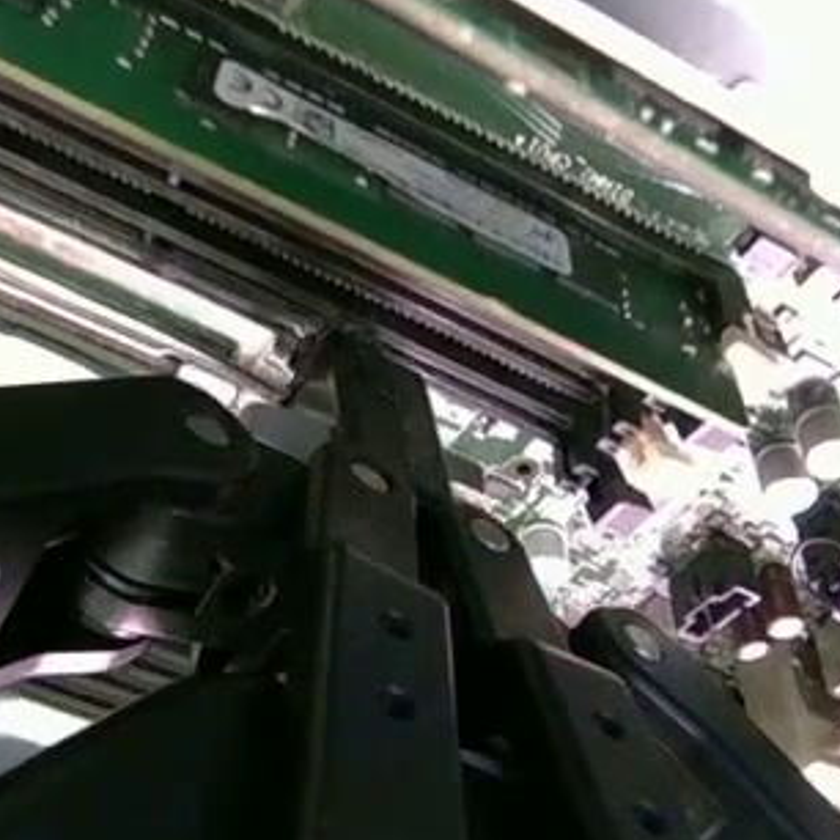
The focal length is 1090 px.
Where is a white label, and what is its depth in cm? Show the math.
Position in the image: (421, 179)
Opposite edges: (218, 74), (573, 261)
Size in the image = √((573 - 218)² + (261 - 74)²) = 401 px
True size ≈ 4.8 cm
Distance = focal length · true size / size in the image = 1090 · 4.8 / 401 = 13.0 cm
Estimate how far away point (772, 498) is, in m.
0.17
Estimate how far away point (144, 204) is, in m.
0.15
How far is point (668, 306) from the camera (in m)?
0.14
